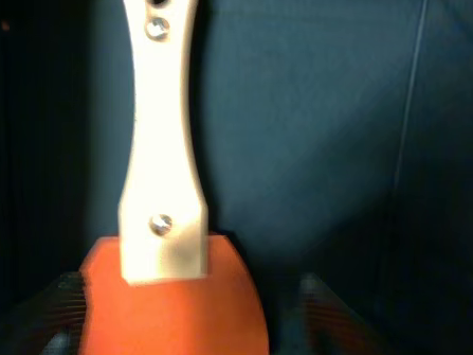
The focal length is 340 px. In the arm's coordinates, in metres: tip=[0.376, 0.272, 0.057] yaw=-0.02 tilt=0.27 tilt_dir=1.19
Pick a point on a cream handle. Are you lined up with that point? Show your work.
Cream handle: pixel (161, 207)
Where the gripper would land: (181, 237)
Offset right in the picture ≈ -0.008 m
Offset up in the picture ≈ 0.013 m
Picture right, in the arm's axes = (cos(yaw), sin(yaw)) = (cos(-0.02), sin(-0.02)) = (1.000, -0.020)
Picture up, in the arm's axes = (-sin(yaw), cos(yaw)) = (0.020, 1.000)
Move = offset right · picture right + offset up · picture up = -0.008 · (1.000, -0.020) + 0.013 · (0.020, 1.000) = (-0.008, 0.013) m
Target = tip + move = (0.376, 0.272) + (-0.008, 0.013) = (0.368, 0.285) m
Distance to move = √((-0.008)² + 0.013²) = 0.015 m
Lined up (within 0.02 m)? 0.015 < 0.02, so yes
